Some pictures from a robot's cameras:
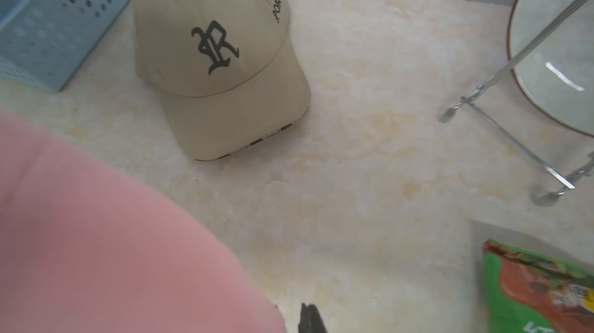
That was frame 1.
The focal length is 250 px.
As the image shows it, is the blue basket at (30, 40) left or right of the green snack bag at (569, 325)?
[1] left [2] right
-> 1
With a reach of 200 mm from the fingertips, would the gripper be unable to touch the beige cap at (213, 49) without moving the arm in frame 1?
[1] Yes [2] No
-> 1
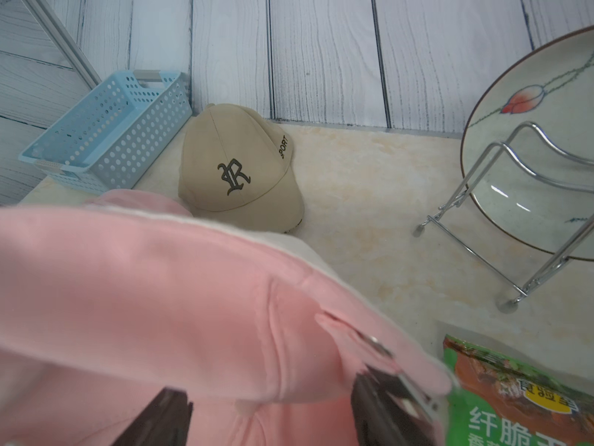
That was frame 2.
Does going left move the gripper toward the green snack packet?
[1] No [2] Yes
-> 1
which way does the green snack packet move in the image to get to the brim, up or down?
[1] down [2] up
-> 2
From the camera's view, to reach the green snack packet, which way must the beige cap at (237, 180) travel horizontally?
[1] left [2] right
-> 2
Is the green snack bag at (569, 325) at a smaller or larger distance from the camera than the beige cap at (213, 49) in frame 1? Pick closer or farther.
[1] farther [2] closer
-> 2
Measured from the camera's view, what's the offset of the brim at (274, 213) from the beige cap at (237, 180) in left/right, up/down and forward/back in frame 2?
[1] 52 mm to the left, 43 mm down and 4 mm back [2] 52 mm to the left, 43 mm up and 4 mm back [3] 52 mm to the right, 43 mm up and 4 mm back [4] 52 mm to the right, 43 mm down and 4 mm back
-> 4
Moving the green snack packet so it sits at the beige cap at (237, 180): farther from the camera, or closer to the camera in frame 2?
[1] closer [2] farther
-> 2
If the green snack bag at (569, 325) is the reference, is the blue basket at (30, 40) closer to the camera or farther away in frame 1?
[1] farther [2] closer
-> 1
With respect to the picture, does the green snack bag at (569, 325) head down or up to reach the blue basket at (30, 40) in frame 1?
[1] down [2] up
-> 2
